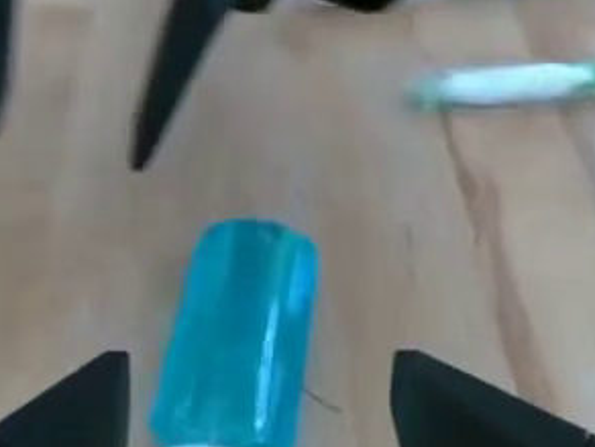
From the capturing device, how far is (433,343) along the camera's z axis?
197 mm

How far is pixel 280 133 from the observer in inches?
9.71

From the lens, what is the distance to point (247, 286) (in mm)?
171

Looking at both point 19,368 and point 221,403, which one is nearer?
point 221,403

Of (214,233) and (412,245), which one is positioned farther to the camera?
(412,245)

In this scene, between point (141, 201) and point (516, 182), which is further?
point (516, 182)

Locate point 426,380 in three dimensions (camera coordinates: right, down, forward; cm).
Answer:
(1.8, 2.2, 9.5)

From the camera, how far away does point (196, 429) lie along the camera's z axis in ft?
0.482

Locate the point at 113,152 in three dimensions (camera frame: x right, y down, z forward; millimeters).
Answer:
(-66, -25, 229)

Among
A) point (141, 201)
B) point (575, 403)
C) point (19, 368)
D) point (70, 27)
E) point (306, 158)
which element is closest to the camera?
point (19, 368)

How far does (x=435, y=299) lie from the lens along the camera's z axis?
0.208 meters

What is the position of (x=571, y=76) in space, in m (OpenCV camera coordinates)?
(0.105, -0.057, 0.280)

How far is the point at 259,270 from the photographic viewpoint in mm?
175

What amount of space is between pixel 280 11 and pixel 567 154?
13.1 cm

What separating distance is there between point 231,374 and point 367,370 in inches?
1.90

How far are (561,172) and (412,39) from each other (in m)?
0.086

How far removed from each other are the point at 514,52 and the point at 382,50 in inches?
2.24

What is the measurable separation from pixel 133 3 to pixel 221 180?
11.3 centimetres

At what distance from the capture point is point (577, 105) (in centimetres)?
27.9

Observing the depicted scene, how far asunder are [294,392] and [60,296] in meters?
0.076

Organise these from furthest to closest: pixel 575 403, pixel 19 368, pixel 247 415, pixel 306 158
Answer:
pixel 306 158, pixel 575 403, pixel 19 368, pixel 247 415

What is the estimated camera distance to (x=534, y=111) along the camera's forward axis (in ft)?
0.899

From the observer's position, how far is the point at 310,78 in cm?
26.9
